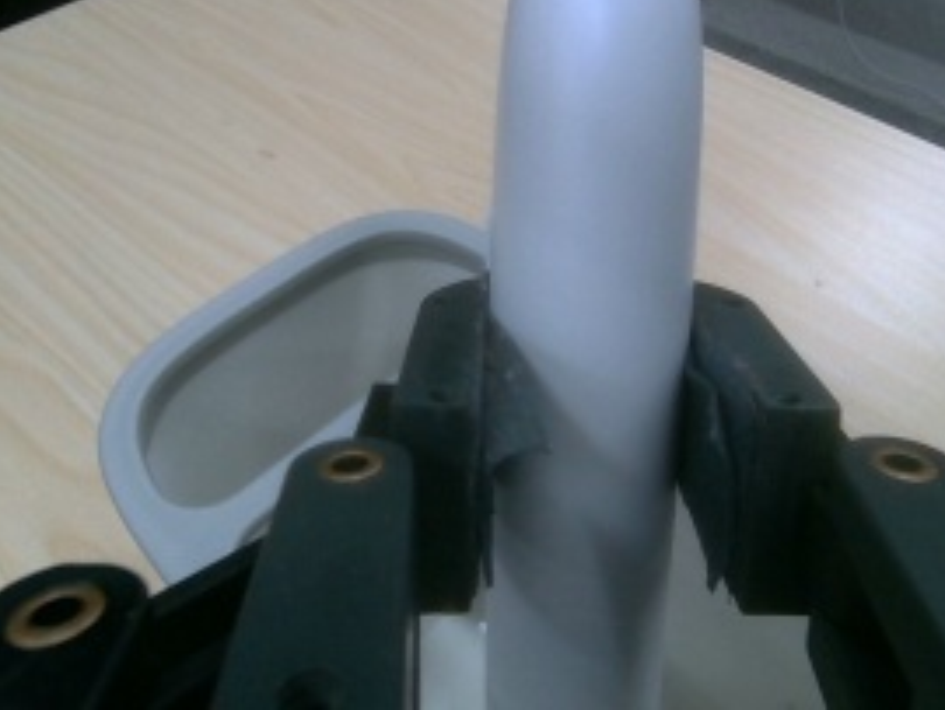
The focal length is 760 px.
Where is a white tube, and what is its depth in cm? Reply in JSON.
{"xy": [600, 61], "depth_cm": 8.2}
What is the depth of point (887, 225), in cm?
30.9
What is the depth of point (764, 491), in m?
0.07
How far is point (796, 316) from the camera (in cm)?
27.7
